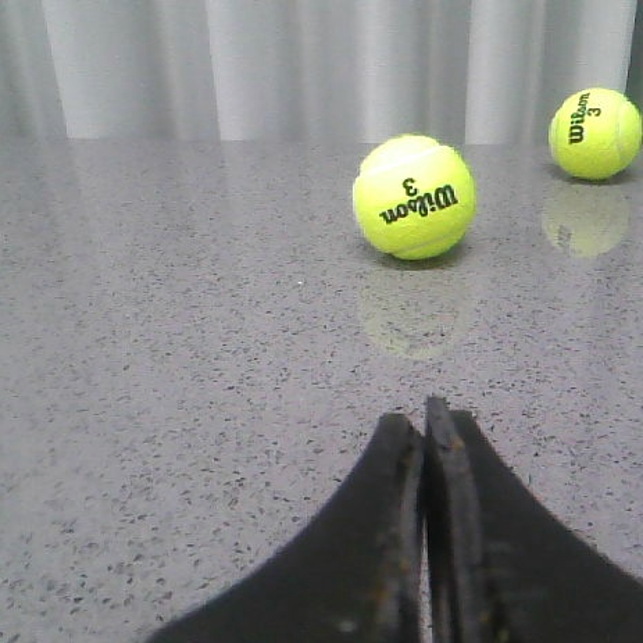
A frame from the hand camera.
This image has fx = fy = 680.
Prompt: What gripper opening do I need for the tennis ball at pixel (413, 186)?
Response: approx. 6.6 cm

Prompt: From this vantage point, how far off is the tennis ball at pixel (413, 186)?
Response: approx. 35.2 cm

